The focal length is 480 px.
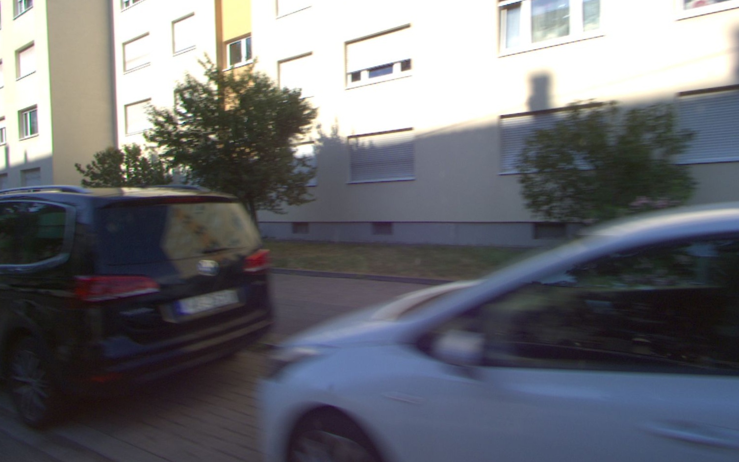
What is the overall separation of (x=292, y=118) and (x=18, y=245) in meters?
8.92

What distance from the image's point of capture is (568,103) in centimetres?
1046

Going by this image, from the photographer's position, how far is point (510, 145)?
11.5m

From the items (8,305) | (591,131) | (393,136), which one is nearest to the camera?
(8,305)

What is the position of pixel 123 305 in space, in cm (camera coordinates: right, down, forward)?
(-169, 49, 346)

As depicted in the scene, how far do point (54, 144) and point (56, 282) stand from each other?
22214 millimetres

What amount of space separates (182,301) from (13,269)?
1.34 meters

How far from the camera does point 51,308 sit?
11.6 feet

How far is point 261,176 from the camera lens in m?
11.5

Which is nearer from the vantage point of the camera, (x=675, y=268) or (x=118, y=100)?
(x=675, y=268)

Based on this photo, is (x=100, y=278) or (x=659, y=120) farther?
(x=659, y=120)

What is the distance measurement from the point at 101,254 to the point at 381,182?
10.8 metres

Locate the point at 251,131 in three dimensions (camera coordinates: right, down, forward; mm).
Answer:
(-2768, -2279, 11528)

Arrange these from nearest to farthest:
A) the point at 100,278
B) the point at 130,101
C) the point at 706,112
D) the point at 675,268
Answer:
the point at 675,268
the point at 100,278
the point at 706,112
the point at 130,101

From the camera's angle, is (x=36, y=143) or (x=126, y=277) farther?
(x=36, y=143)

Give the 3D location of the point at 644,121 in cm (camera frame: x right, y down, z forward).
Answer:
(526, -200, 880)

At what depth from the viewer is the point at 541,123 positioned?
1101cm

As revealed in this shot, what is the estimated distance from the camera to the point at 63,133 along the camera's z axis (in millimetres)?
22245

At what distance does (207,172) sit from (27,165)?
57.4ft

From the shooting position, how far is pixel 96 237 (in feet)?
11.2

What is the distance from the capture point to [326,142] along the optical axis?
15.2 m

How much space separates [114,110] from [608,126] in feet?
74.2

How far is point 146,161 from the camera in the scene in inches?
744
